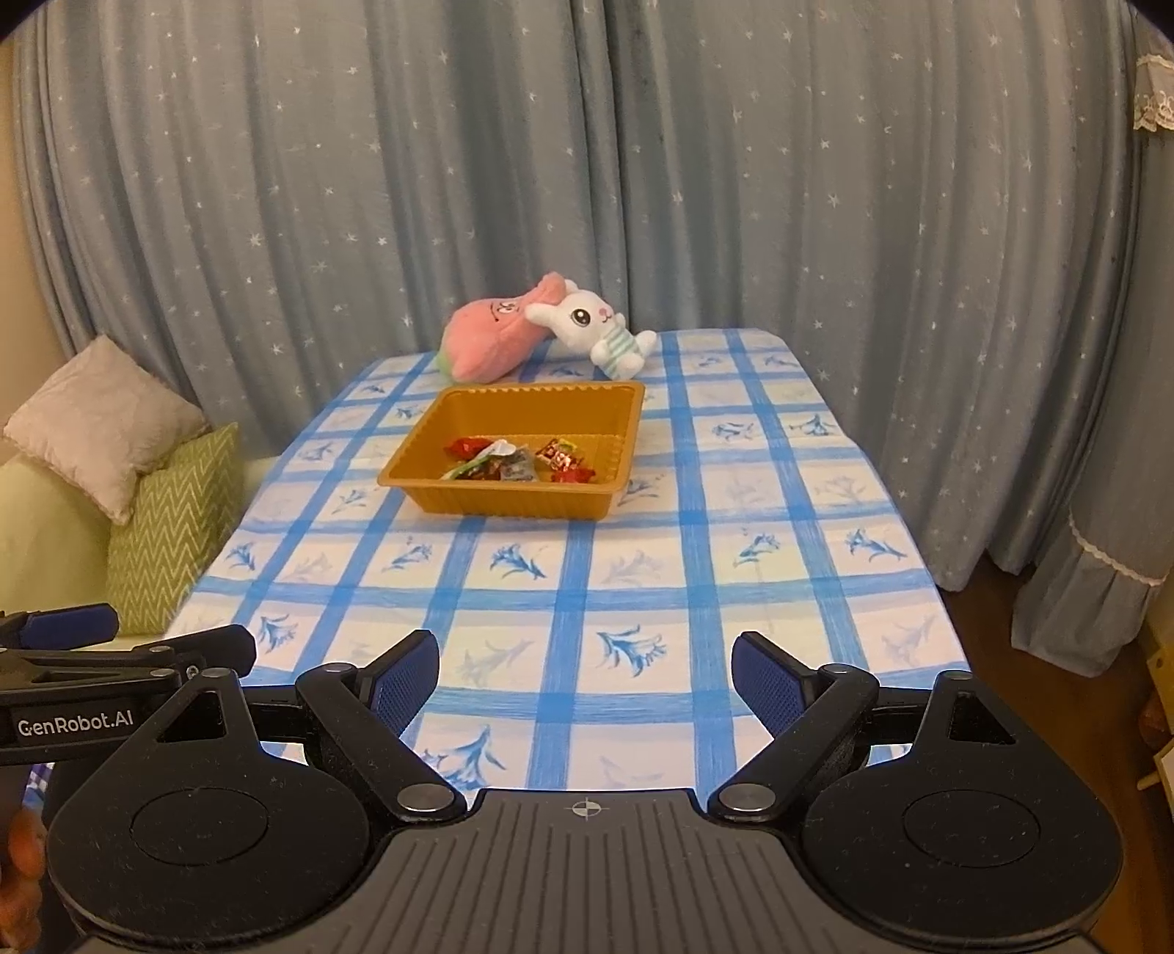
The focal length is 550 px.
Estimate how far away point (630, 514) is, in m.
0.573
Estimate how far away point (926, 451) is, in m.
1.175
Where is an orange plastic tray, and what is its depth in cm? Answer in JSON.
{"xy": [596, 415], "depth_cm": 67.8}
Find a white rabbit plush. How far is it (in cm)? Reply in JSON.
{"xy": [585, 323], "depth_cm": 76.1}
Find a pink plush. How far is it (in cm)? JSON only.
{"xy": [486, 339], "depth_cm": 79.1}
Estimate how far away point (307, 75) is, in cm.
70.1
